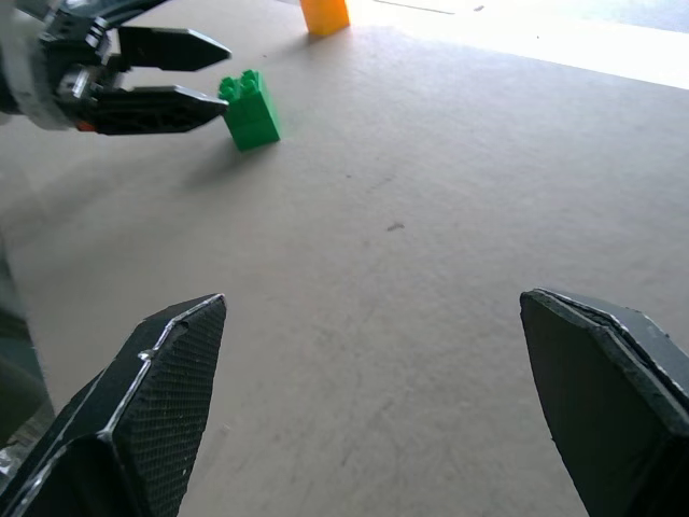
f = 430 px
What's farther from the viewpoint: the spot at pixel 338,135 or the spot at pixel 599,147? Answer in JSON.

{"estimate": "spot at pixel 338,135"}

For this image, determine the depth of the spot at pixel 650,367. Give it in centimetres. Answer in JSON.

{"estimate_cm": 6.3}

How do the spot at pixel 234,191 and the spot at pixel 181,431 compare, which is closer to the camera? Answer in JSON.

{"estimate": "spot at pixel 181,431"}

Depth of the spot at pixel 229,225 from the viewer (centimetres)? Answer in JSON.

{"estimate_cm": 27.3}

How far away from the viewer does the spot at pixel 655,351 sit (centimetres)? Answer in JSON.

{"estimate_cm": 6.5}

